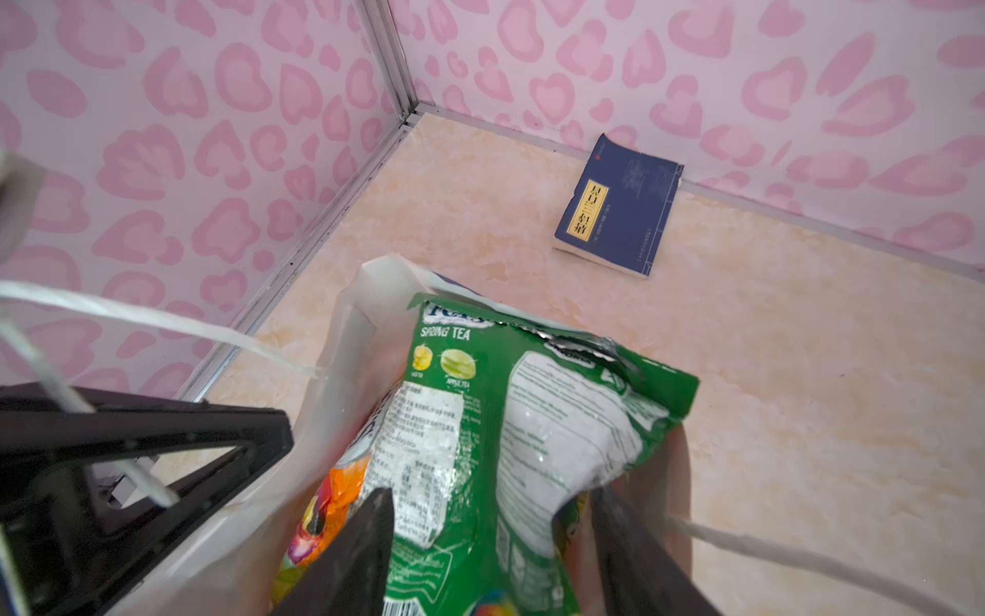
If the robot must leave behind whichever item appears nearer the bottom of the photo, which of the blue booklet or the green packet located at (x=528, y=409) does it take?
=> The blue booklet
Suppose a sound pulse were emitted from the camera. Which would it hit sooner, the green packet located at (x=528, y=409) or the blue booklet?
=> The green packet
